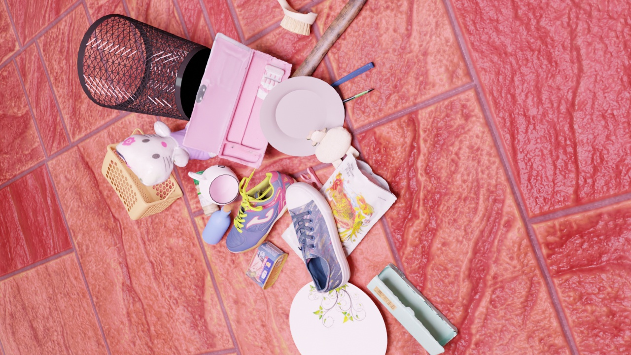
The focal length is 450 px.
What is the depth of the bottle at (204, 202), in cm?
110.1
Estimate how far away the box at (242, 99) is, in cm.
92.1
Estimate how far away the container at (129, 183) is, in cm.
112.3
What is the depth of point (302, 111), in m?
0.916
